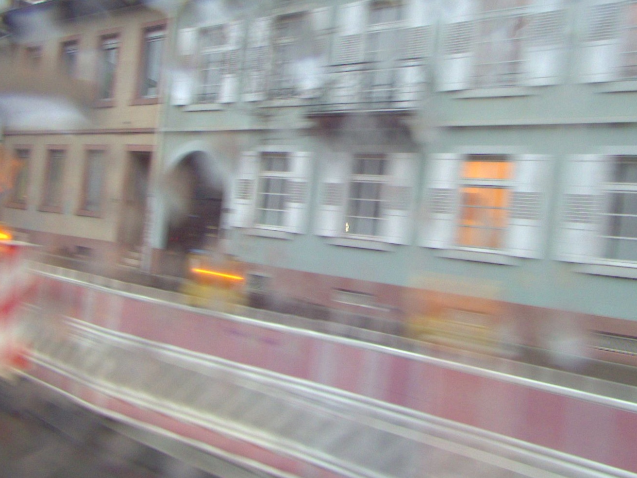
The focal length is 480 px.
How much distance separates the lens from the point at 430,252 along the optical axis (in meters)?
10.3

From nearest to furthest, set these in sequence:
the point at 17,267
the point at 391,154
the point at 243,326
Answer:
the point at 17,267, the point at 243,326, the point at 391,154

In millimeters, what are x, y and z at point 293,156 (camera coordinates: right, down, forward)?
(-627, -2020, 12352)

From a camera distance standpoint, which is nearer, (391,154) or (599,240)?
(599,240)

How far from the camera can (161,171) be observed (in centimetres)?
1492

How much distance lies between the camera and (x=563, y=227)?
8942mm

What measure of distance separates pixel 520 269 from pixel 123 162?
12.6 meters

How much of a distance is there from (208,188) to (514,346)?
928 centimetres

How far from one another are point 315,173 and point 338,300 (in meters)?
3.09

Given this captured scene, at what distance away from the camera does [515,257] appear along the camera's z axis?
30.6 feet

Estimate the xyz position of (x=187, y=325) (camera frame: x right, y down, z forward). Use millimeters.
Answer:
(-2138, 1361, 7925)

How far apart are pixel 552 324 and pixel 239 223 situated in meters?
8.07

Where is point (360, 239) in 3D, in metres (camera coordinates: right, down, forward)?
(1.01, 0.02, 11.40)

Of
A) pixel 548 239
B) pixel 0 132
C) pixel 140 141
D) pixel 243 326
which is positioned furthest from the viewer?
pixel 0 132

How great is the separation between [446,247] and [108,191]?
1141 centimetres

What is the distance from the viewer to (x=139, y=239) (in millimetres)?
16231

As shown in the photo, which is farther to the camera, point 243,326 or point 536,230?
point 536,230

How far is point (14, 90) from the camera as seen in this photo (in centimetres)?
1957

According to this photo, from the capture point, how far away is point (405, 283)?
34.6ft

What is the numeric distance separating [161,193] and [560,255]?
1120 cm

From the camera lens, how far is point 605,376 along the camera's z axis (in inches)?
318

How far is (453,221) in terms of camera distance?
10059 mm

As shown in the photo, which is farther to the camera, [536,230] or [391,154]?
[391,154]
